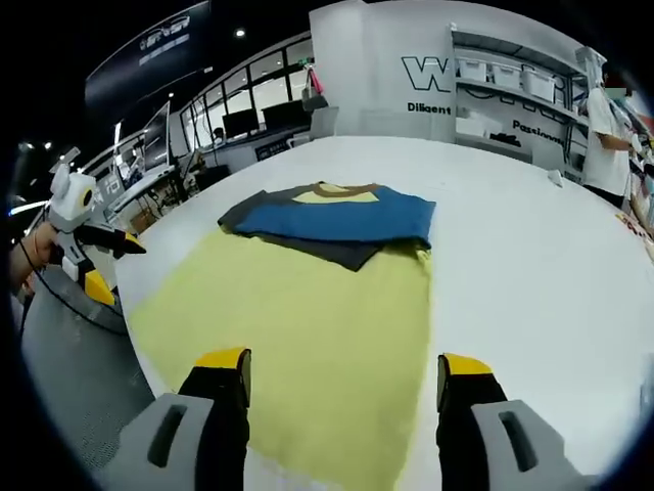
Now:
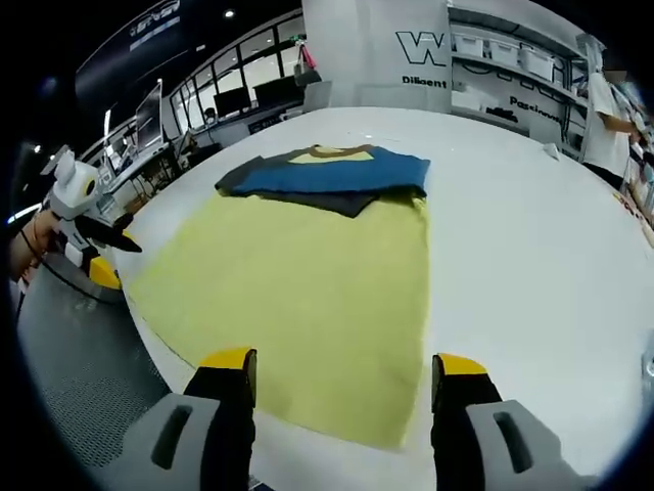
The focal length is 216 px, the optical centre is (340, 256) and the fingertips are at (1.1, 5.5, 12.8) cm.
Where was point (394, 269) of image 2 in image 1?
[395, 330]
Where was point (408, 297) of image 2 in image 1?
[407, 358]
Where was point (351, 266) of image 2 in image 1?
[351, 326]
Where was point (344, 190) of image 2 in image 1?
[348, 240]
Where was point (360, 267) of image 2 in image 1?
[360, 328]
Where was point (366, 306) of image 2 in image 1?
[365, 368]
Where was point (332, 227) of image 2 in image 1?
[334, 281]
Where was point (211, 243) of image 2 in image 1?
[211, 287]
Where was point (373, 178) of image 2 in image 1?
[377, 226]
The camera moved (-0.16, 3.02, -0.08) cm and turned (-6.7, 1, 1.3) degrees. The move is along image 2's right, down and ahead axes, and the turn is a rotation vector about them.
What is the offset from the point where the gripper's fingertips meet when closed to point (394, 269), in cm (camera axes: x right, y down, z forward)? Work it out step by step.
In image 1: (395, 330)
Lens distortion: too large to triangulate
Estimated depth ~ 17.7 cm
Right of the camera ~ 4.6 cm
Down from the camera ~ 1.1 cm
Offset = (right, down, depth) - fingertips = (4.6, 1.1, 17.7) - (1.1, 5.5, 12.8) = (3.5, -4.4, 4.9) cm
Is that point where the fingertips would close? no
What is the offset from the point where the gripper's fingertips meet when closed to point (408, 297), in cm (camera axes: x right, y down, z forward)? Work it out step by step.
In image 1: (407, 358)
Lens distortion: too large to triangulate
Estimated depth ~ 15.7 cm
Right of the camera ~ 5.2 cm
Down from the camera ~ 3.1 cm
Offset = (right, down, depth) - fingertips = (5.2, 3.1, 15.7) - (1.1, 5.5, 12.8) = (4.1, -2.4, 2.9) cm
Is that point where the fingertips would close? no
